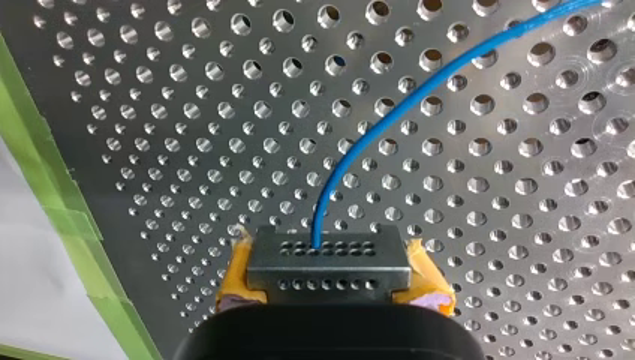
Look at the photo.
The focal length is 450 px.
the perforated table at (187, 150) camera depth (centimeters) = 25.0
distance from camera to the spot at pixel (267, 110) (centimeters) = 22.3
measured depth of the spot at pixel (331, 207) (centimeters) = 24.4
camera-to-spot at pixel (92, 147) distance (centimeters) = 27.1
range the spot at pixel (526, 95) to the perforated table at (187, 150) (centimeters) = 17.1
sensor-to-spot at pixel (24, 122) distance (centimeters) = 27.3
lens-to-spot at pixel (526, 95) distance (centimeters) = 18.0
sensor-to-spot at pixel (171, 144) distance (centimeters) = 25.2
